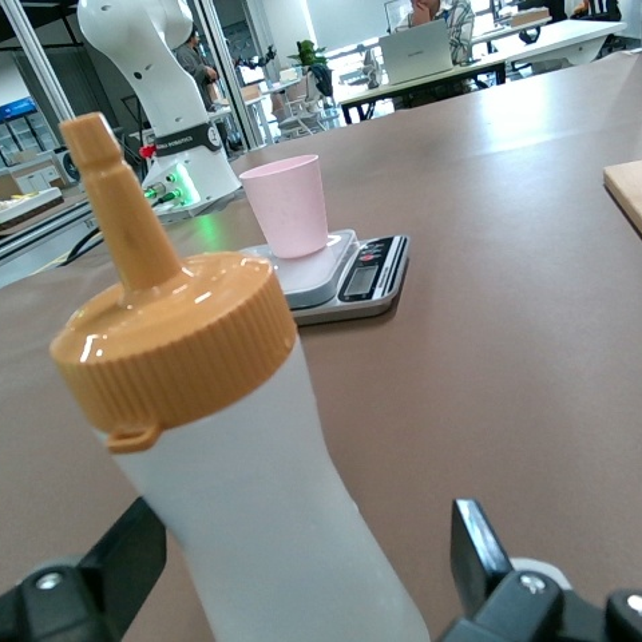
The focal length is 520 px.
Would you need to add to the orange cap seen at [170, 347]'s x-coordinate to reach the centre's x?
yes
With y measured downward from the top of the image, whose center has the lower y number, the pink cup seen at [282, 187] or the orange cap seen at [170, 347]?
the pink cup
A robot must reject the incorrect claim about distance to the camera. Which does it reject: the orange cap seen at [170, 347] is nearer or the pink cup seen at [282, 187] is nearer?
the pink cup is nearer
